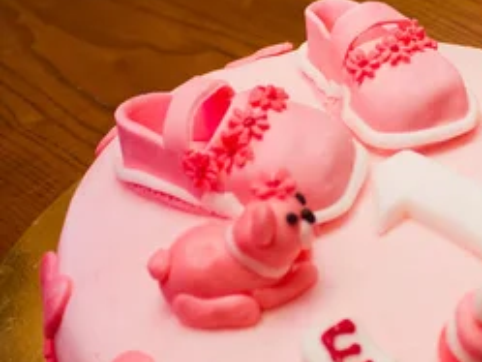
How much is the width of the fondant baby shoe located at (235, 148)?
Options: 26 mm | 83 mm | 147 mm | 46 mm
46 mm
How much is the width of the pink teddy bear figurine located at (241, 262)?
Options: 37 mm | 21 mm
37 mm
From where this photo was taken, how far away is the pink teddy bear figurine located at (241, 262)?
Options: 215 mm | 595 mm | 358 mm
595 mm
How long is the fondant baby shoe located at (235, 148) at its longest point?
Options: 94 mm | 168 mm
94 mm
